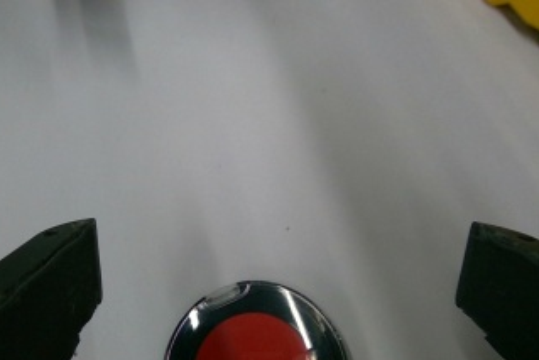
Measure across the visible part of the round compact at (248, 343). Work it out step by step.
Actual size: about 5.7 cm
Edges: (169, 343), (340, 343)
Size in the image = 340 - 169 = 171 px
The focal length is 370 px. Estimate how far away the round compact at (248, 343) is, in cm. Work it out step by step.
Distance from the camera = focal length * actual size / size in the image = 370 * 5.7 / 171 = 12.3 cm
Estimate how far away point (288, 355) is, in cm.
12.1
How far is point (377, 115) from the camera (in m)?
0.17
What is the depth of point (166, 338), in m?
0.13
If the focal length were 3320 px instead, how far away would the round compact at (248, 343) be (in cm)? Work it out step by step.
Distance from the camera = focal length * actual size / size in the image = 3320 * 5.7 / 171 = 110.7 cm
